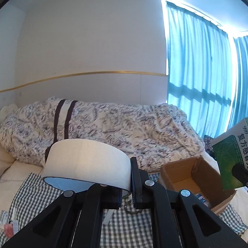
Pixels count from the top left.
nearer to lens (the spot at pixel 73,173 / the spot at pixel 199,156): spot at pixel 73,173
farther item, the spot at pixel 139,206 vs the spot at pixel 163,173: spot at pixel 163,173
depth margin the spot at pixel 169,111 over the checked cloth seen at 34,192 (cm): 47.0
